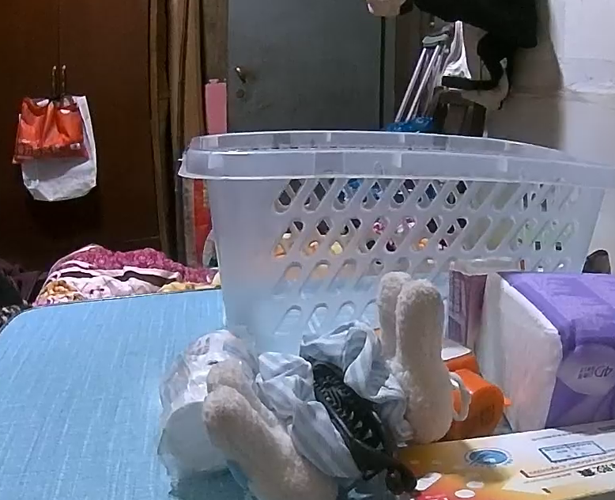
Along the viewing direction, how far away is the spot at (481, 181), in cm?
Around 33.5 centimetres.

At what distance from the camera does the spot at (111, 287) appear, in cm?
125.4 centimetres from the camera.

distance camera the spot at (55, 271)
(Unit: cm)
Its depth is about 133.7 centimetres.

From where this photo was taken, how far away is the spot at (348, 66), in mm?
Close to 2760 millimetres.

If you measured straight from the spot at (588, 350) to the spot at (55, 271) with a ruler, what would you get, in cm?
Looks like 132.2 centimetres.

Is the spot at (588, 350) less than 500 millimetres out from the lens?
Yes.

